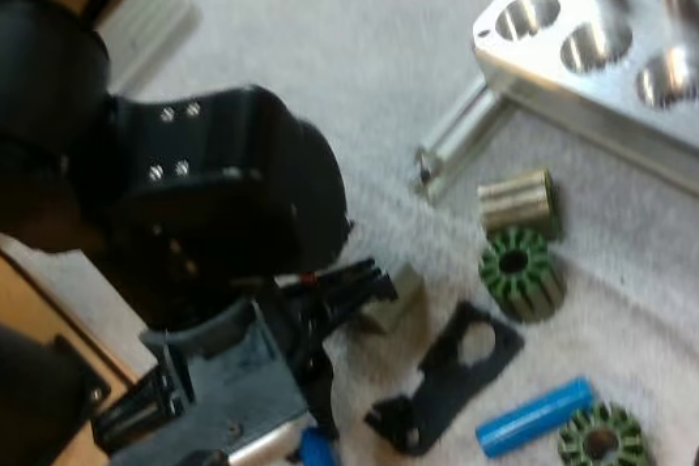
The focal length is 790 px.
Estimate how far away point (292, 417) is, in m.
0.298
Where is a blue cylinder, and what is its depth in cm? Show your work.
Position in the image: (546, 411)
Opposite edges: (480, 445), (591, 390)
Size in pixels = sqrt((591 - 480)^2 + (445 - 390)^2) = 124 px
Physical size: about 6.3 cm
Distance = focal length * physical size / size in pixels = 790 * 6.3 / 124 = 40.1 cm
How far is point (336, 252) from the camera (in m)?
0.331
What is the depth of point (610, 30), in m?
0.448
